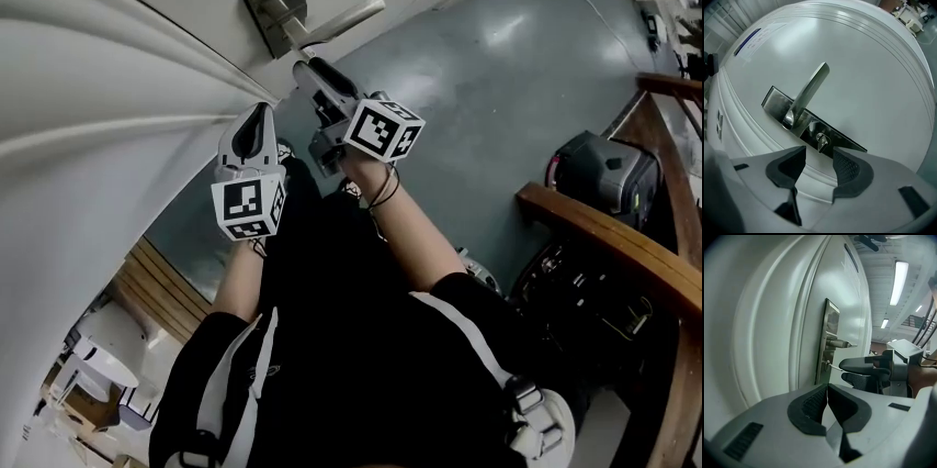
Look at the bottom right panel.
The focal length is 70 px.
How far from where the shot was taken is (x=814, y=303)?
0.15 metres

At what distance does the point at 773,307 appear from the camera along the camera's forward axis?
7.7cm

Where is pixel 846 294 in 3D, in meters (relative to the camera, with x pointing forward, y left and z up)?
(0.257, -0.121, 0.276)

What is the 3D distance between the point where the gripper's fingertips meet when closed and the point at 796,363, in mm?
78

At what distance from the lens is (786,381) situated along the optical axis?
0.12 m

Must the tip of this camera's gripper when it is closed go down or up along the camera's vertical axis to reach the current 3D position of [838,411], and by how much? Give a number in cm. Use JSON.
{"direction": "down", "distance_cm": 3.0}

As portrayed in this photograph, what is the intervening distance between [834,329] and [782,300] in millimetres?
162

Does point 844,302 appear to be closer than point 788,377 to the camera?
No

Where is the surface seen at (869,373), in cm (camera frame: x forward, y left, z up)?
(12.3, -10.4, -4.8)

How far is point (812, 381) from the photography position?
192mm

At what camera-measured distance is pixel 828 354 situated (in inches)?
8.16

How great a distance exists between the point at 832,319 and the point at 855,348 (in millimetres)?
438

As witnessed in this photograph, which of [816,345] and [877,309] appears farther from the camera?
[877,309]

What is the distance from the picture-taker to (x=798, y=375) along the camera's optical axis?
0.15m

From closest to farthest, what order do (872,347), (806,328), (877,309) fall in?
(806,328)
(877,309)
(872,347)

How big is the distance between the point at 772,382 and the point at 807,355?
9.2cm

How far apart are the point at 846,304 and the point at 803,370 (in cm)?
32.5

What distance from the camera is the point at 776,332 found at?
0.09m

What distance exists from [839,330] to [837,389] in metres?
0.23

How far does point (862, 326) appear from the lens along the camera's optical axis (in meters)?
0.61

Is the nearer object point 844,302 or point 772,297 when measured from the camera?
point 772,297

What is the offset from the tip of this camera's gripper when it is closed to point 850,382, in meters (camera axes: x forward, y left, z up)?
(0.044, -0.058, -0.027)

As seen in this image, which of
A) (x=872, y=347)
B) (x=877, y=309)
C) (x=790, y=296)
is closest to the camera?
(x=790, y=296)

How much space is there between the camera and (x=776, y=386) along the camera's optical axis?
10.4 centimetres

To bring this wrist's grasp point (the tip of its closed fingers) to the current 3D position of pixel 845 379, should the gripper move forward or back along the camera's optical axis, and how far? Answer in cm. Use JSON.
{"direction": "forward", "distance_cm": 5.2}

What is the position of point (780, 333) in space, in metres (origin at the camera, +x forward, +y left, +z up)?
(0.098, 0.062, 0.027)

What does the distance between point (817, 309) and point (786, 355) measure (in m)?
0.13
